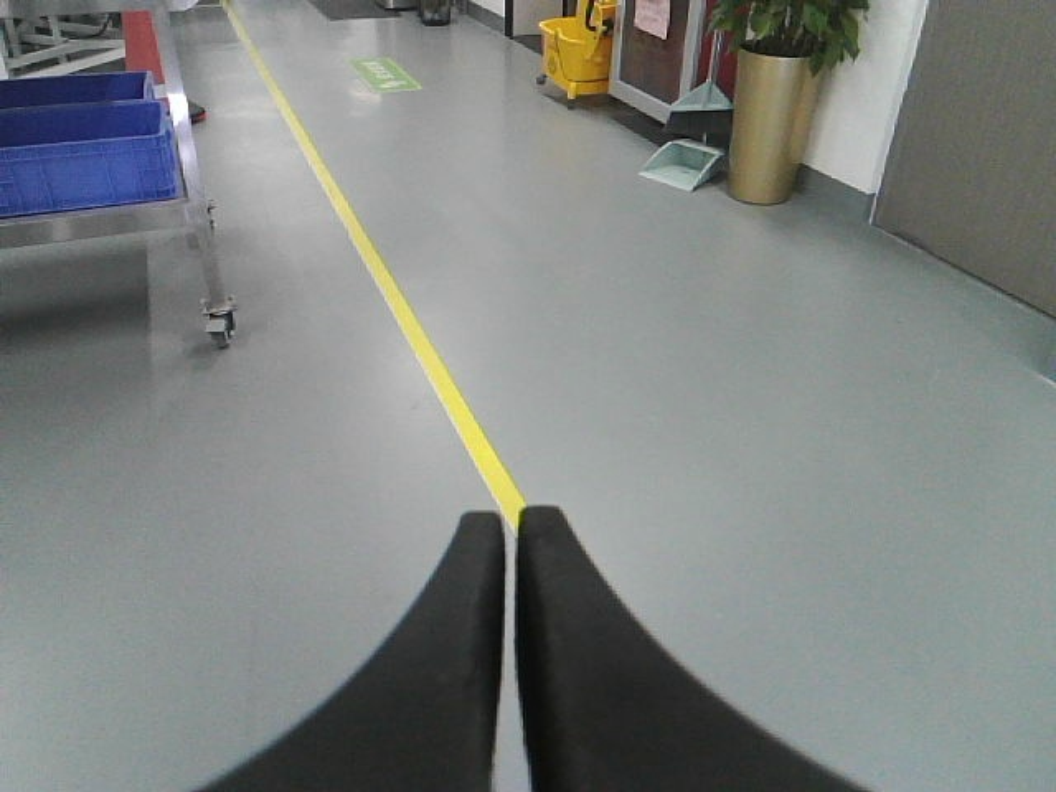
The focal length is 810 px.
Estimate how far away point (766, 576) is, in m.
1.463
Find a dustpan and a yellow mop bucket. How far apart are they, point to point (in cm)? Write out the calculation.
Dustpan: at (680, 162), depth: about 325.4 cm
Yellow mop bucket: at (576, 55), depth: about 392.1 cm
Difference across the image: about 76.4 cm
Depth difference = 392.1 - 325.4 = 66.7 cm
Total distance = sqrt(difference across the image^2 + depth difference^2) = sqrt(76.4^2 + 66.7^2) = 101.4 cm
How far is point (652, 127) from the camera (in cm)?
365.3
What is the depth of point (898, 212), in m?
2.697
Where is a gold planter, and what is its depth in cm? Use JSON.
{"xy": [768, 124], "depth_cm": 284.6}
